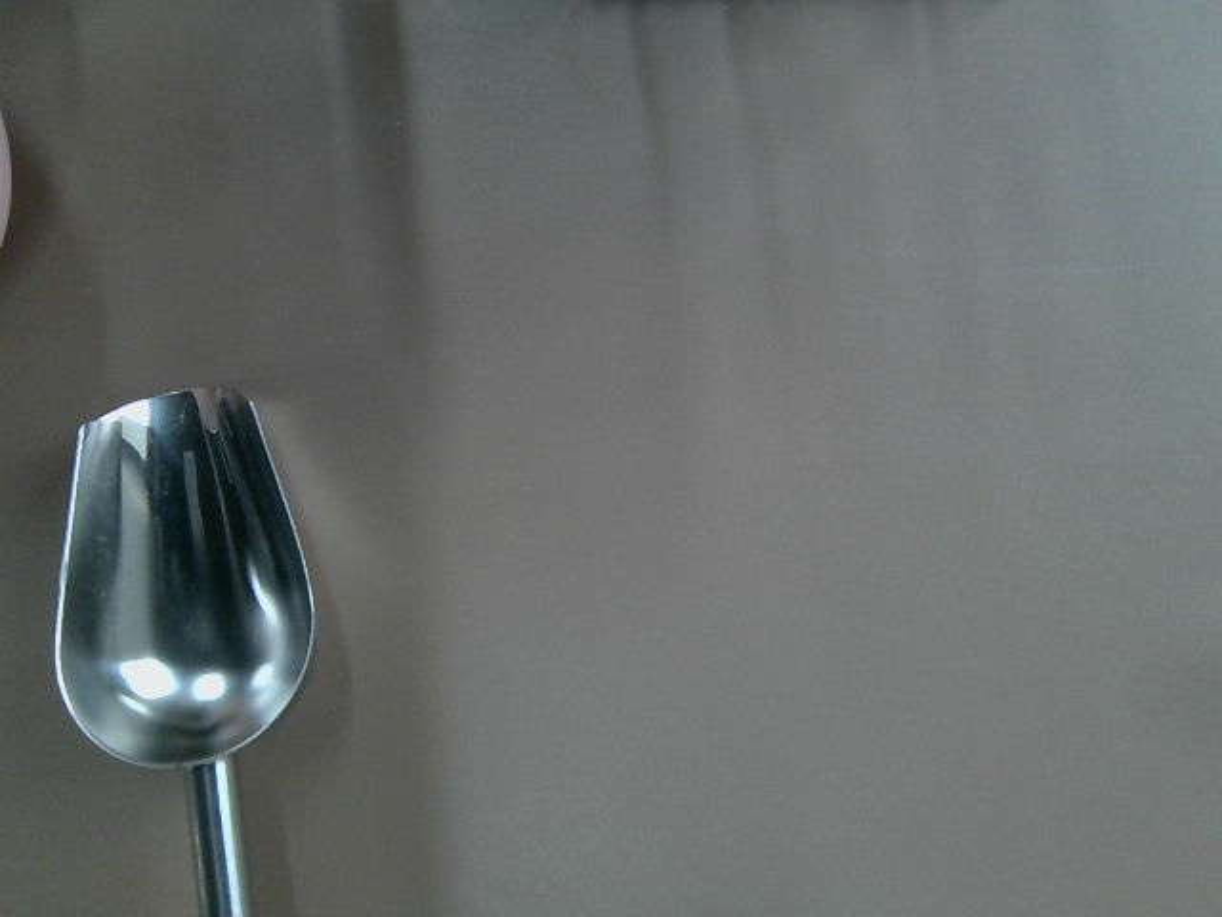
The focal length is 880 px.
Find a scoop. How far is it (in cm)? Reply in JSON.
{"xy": [184, 629], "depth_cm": 34.5}
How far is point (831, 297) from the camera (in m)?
0.38
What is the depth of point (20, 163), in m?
0.37
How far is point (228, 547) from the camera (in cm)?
35.3
